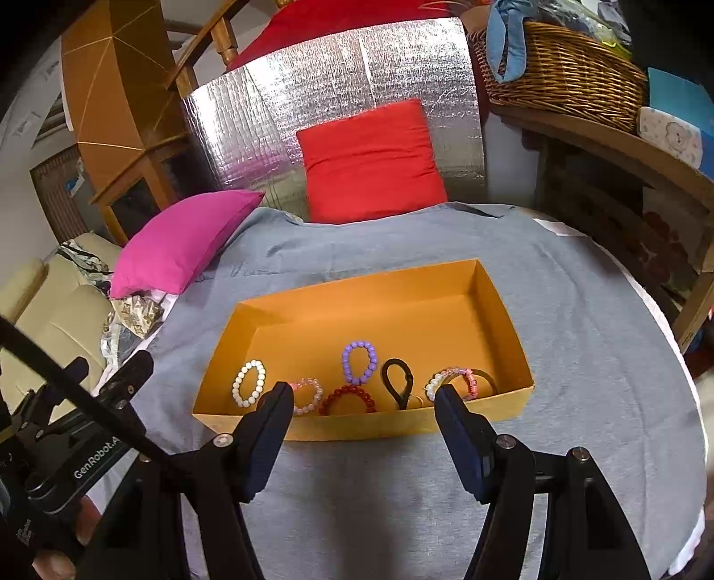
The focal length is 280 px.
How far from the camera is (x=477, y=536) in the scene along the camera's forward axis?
165mm

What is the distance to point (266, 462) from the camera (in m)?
0.077

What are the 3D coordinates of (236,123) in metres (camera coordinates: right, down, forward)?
(-0.440, -0.671, 0.717)

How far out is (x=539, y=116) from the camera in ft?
1.340

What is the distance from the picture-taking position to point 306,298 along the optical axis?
0.390 m

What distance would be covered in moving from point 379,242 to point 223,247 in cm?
37.1

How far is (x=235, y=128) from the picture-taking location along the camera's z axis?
730 millimetres

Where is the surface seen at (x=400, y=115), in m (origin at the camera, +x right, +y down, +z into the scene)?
(0.118, -0.605, 0.669)

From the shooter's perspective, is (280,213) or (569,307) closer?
(569,307)

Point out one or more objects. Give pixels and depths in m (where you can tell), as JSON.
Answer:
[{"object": "box", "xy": [357, 424], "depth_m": 0.236}, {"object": "wicker basket", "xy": [562, 67]}, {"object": "red bead bracelet", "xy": [350, 398]}]

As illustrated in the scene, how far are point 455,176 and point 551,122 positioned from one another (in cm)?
47.3

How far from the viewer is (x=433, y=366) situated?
0.307 m

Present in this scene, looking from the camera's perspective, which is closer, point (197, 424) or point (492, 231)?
point (197, 424)

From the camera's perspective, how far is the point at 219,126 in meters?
0.713

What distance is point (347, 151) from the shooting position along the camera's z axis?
715mm

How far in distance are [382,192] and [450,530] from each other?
2.423 feet

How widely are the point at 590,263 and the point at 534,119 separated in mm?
390

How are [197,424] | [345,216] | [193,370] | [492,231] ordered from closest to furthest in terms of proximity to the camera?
[197,424] → [193,370] → [492,231] → [345,216]
